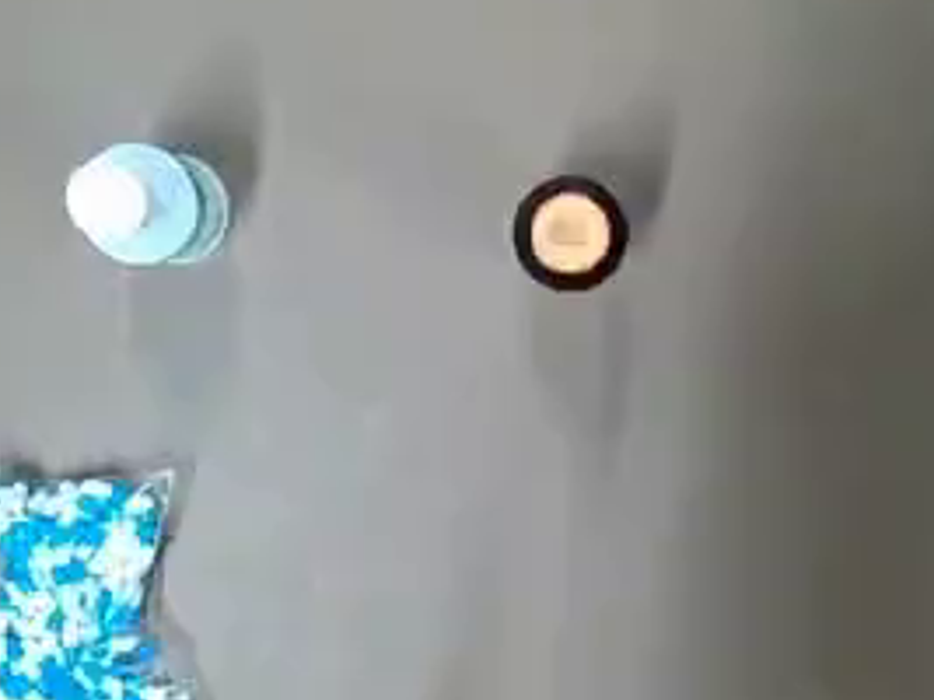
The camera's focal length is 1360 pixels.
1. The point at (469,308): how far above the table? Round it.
0cm
